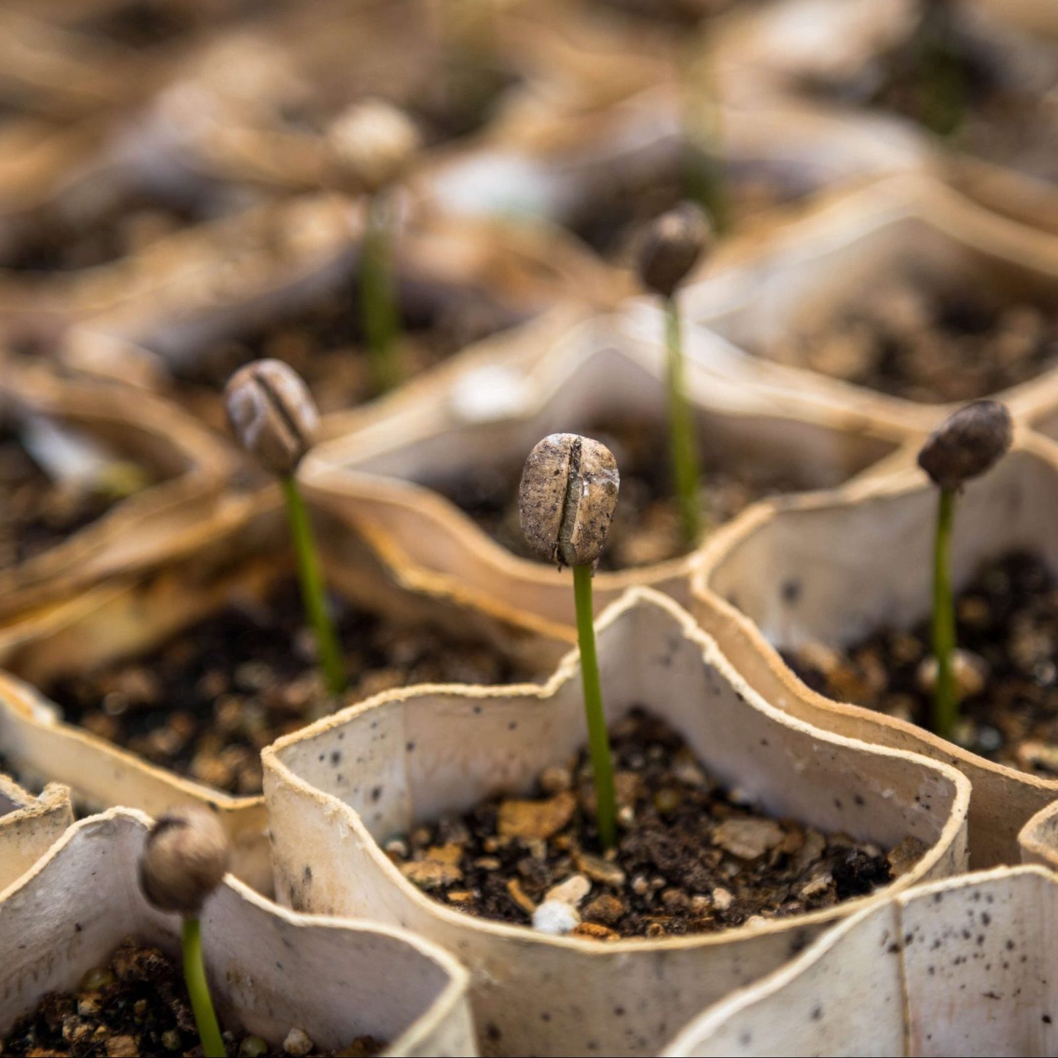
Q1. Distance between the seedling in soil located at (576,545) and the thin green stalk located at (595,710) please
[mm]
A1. 22 millimetres.

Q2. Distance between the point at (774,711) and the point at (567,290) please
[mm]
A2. 115 millimetres.

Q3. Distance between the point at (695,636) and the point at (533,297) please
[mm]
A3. 108 millimetres.

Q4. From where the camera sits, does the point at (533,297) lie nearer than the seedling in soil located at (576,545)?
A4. No.

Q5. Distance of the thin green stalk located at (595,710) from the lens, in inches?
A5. 8.8 inches.

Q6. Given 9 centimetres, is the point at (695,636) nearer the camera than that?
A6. No.

